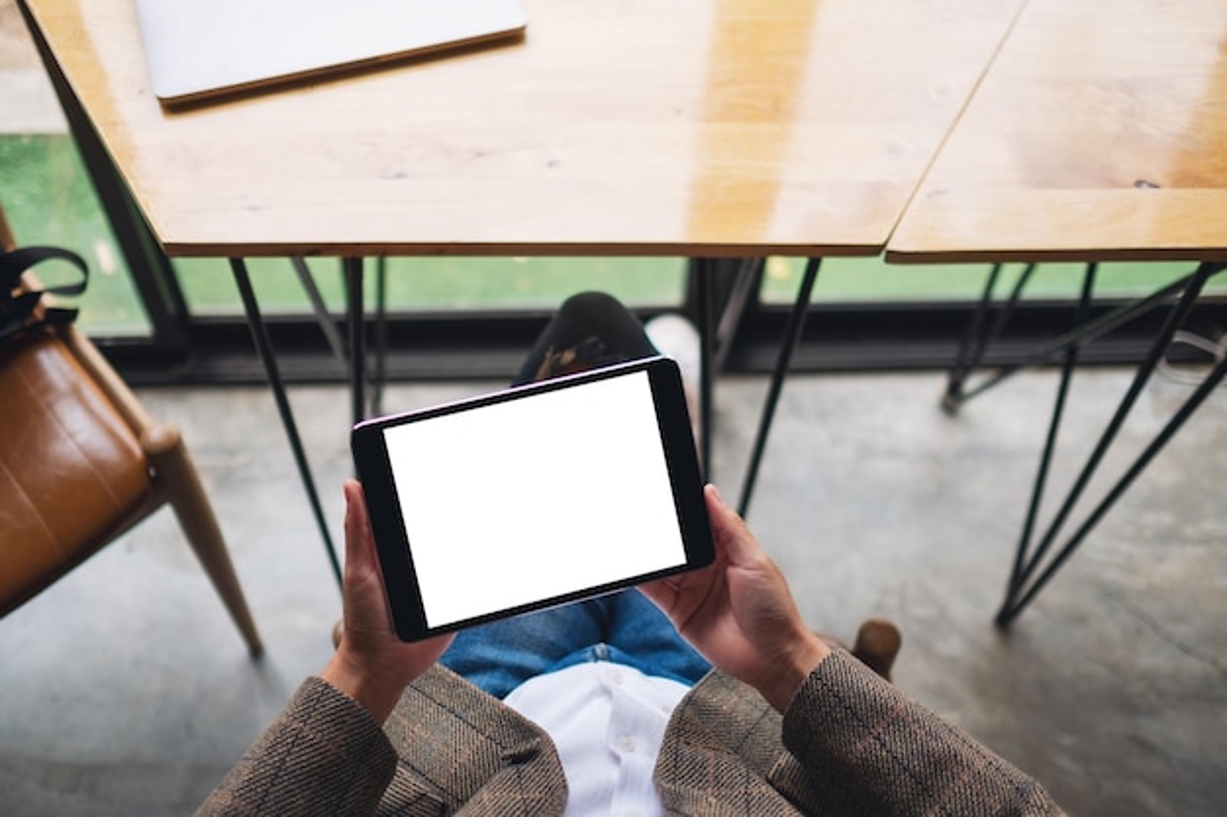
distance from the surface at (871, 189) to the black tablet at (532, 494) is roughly 314 millimeters
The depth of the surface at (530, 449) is 844 millimeters.
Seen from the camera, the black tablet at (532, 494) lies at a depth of 853 millimeters.
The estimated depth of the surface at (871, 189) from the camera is 944 millimeters.
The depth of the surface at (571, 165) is 945 millimeters.
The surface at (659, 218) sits 921 millimeters from the camera.
